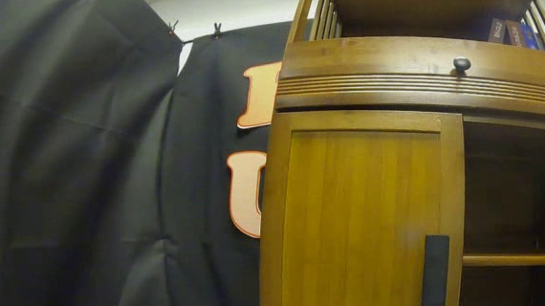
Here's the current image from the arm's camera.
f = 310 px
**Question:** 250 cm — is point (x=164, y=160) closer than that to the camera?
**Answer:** Yes.

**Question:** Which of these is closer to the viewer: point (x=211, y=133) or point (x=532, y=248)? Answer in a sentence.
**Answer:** From the camera's viewpoint, the closer of point (x=211, y=133) and point (x=532, y=248) is point (x=532, y=248).

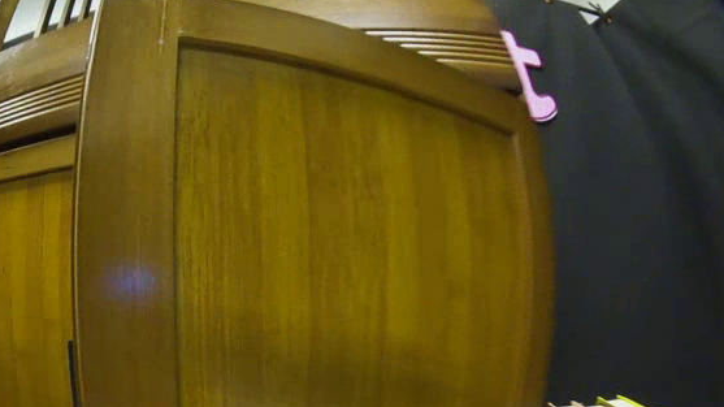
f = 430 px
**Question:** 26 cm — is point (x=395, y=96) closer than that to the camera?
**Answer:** Yes.

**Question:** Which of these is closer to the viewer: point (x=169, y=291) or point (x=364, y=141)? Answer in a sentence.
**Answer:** From the camera's viewpoint, the closer of point (x=169, y=291) and point (x=364, y=141) is point (x=169, y=291).

